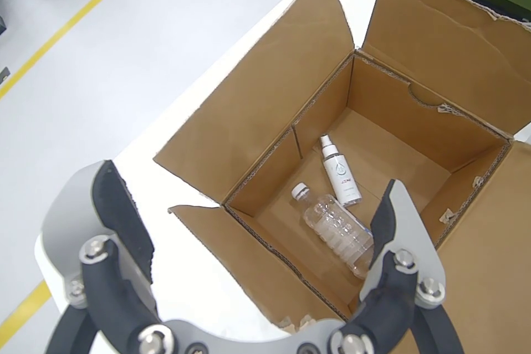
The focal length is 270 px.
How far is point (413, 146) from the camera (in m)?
0.471
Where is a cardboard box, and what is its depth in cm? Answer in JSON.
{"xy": [427, 106], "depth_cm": 36.6}
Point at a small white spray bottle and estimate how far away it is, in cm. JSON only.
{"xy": [347, 194], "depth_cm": 44.8}
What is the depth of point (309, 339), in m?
0.061
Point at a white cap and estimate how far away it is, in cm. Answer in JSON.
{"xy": [328, 149], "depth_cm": 48.2}
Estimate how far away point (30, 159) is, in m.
1.533
